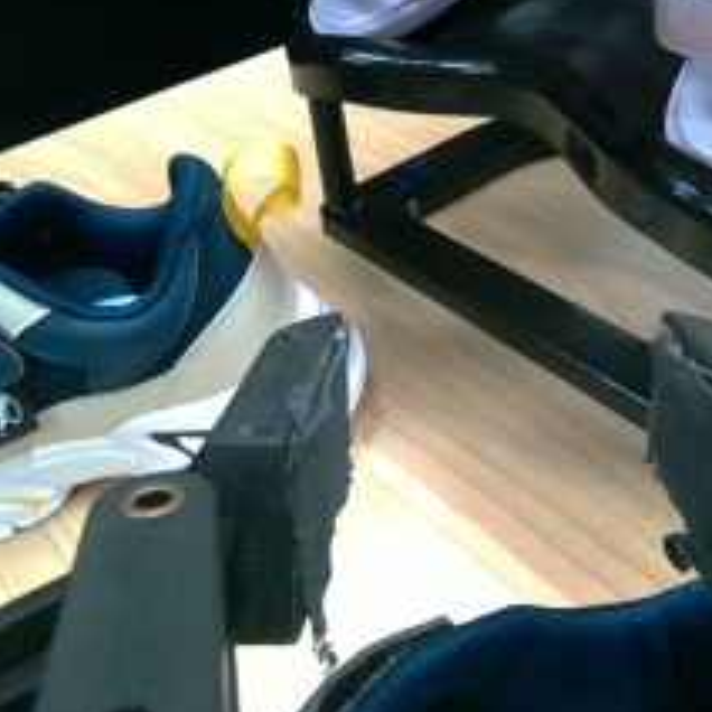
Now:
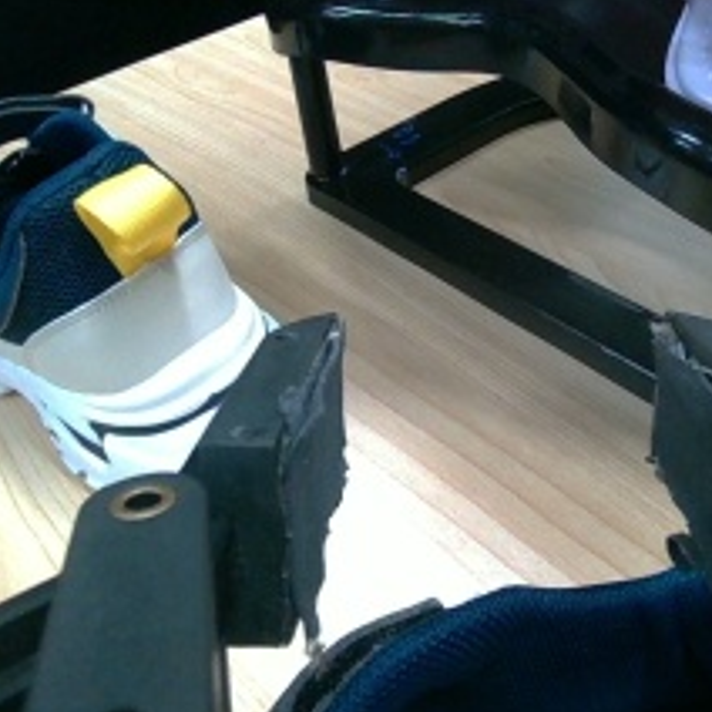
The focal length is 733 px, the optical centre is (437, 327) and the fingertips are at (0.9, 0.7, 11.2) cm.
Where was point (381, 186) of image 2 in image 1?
[392, 218]
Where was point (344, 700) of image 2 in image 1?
[365, 705]
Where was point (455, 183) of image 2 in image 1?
[463, 216]
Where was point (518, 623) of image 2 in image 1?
[524, 638]
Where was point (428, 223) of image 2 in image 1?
[437, 255]
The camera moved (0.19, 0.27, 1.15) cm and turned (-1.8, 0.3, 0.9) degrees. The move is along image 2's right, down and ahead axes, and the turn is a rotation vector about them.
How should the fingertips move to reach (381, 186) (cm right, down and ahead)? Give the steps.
Same point in image 1: (392, 218)
Lens distortion: small
Without the rotation = (392, 218) rotated by (1.8, -0.3, -0.9) degrees = (386, 195)
Shift in y = 195 - 186 = 9 px, too small to triangulate
Depth by eye ≈ 34.8 cm
Right of the camera = (x - centre x) * depth / focal length = (381 - 437) * 34.8 / 733 = -2.7 cm
Down from the camera = (y - centre y) * depth / focal length = (186 - 327) * 34.8 / 733 = -6.7 cm
From the fingertips = (right, down, depth) - fingertips = (-2.7, -6.7, 34.8) - (0.9, 0.7, 11.2) = (-3.6, -7.4, 23.6) cm
Between the fingers? no
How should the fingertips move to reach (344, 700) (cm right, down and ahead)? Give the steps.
Same point in image 1: (365, 705)
Lens distortion: small
Without the rotation = (365, 705) rotated by (1.8, -0.3, -0.9) degrees = (368, 678)
Shift in x = 368 - 344 = 24 px
Pixels from centre = 368 - 437 = -69 px
Depth = (focal length * move right - pixels from centre * move ahead) / shift = (733 * 0.19 - (-69) * 1.15) / 24 = (139.27 - (-79.35)) / 24 = 218.62 / 24 = 9.1 cm
Right of the camera = (x - centre x) * depth / focal length = (344 - 437) * 9.1 / 733 = -1.2 cm
Down from the camera = (y - centre y) * depth / focal length = (700 - 327) * 9.1 / 733 = 4.6 cm
From the fingertips = (right, down, depth) - fingertips = (-1.2, 4.6, 9.1) - (0.9, 0.7, 11.2) = (-2.1, 3.9, -2.1) cm
Between the fingers? no
